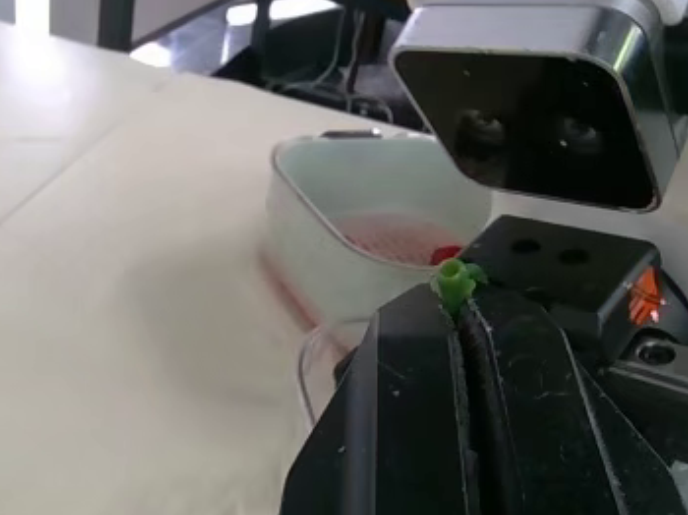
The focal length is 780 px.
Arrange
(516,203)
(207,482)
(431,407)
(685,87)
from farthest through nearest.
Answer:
(207,482) > (516,203) > (685,87) > (431,407)

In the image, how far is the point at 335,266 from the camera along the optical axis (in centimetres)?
38.8

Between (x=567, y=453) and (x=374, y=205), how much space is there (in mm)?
463

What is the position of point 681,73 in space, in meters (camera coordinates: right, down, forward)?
(0.048, -0.026, 0.107)

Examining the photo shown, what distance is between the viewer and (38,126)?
0.58 m

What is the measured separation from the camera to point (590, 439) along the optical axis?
0.206 ft

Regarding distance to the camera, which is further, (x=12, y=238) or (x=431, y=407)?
(x=12, y=238)

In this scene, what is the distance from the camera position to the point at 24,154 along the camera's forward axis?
1.764ft

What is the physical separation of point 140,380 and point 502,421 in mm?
330

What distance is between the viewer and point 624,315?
0.12 meters

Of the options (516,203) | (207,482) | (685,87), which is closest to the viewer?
(685,87)

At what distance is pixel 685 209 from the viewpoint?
0.13 m

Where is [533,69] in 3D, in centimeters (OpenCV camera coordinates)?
(2.6, -2.6, 10.6)

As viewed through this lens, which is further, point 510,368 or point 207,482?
point 207,482

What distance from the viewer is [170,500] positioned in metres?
0.32

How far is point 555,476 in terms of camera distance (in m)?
0.06

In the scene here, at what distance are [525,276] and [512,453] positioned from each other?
0.07 metres

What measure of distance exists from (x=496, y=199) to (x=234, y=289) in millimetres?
308

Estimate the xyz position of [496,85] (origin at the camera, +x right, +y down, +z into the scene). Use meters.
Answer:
(0.023, -0.025, 0.113)

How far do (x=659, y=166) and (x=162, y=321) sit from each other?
33.4 cm

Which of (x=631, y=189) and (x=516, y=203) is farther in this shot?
(x=516, y=203)

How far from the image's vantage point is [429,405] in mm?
67
